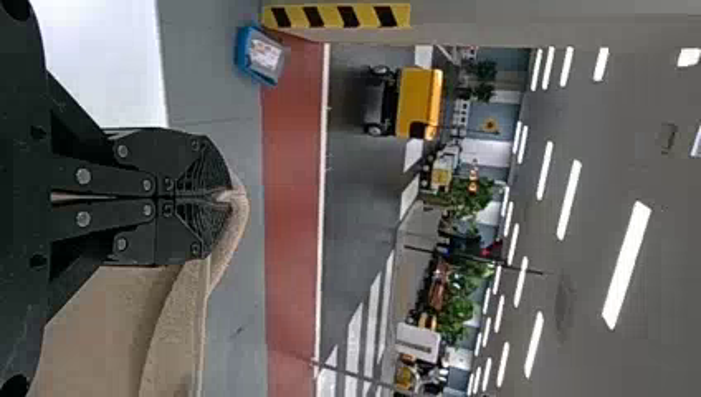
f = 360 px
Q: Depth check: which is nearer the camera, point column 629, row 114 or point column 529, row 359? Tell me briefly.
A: Closer: point column 629, row 114
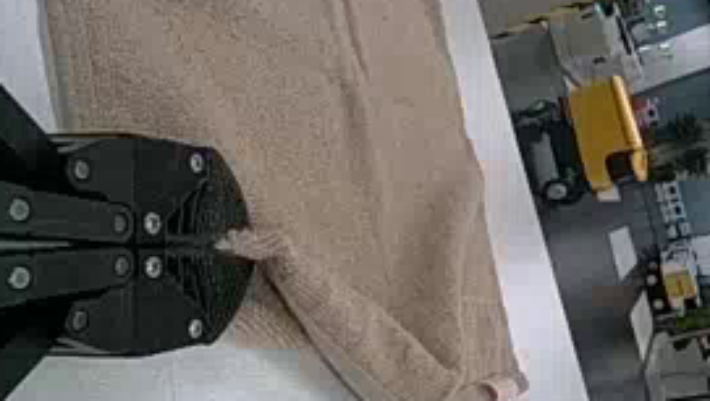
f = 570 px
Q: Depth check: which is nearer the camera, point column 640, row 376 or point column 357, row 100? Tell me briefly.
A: Closer: point column 357, row 100
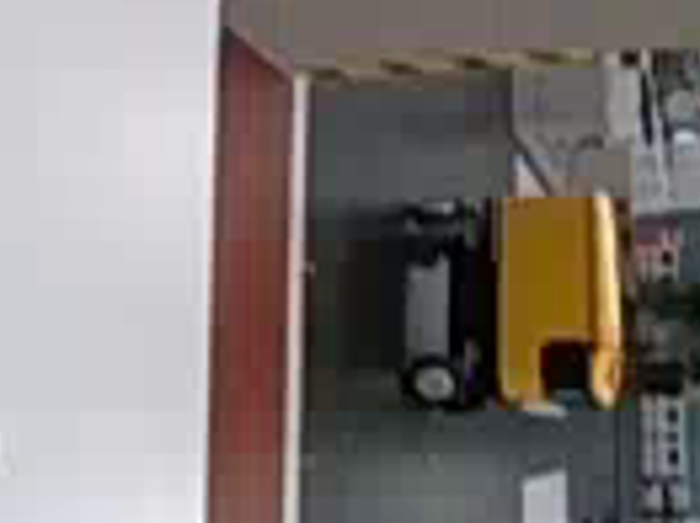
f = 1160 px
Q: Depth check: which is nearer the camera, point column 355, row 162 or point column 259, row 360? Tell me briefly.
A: Closer: point column 259, row 360
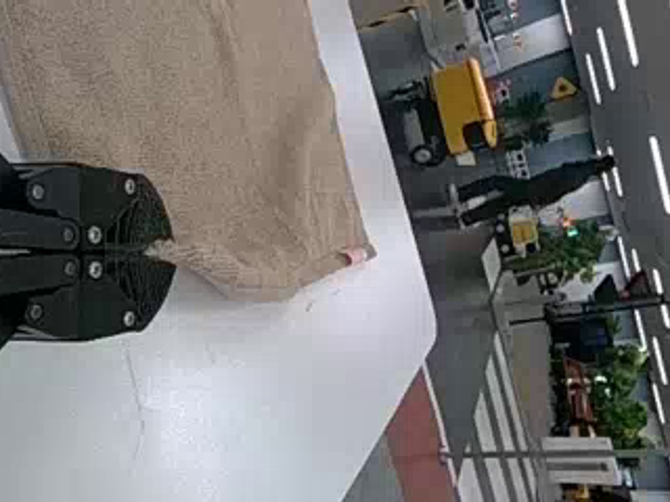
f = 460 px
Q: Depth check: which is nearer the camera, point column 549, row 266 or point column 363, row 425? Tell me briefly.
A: Closer: point column 363, row 425
